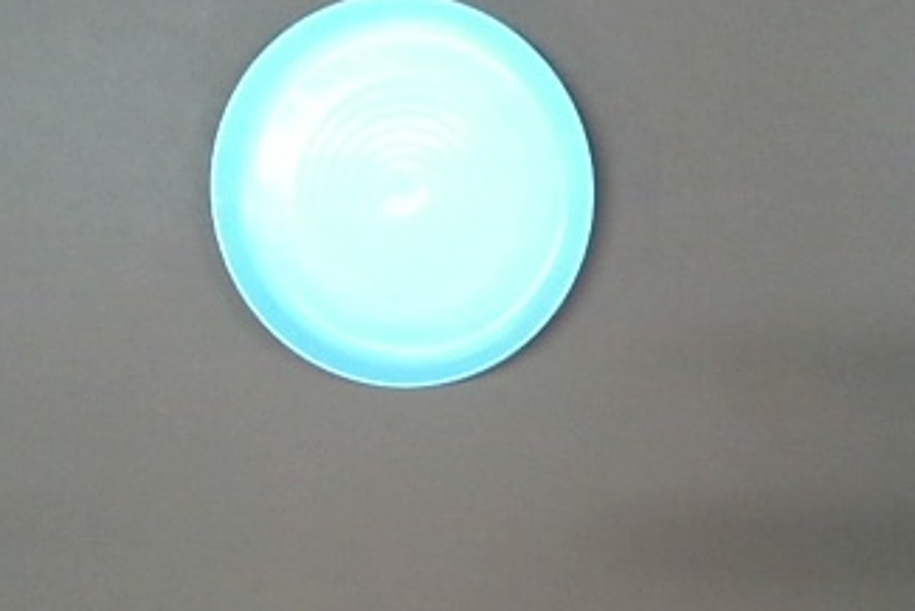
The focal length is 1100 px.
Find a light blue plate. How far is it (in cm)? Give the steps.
Location: (401, 164)
Opposite edges: (212, 190), (592, 190)
Size in the image = 592 - 212 = 380 px
Actual size ~ 18.7 cm
Distance from the camera = focal length * actual size / size in the image = 1100 * 18.7 / 380 = 54.1 cm
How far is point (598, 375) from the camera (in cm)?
56.1
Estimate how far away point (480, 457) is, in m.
0.57
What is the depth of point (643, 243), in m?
0.55
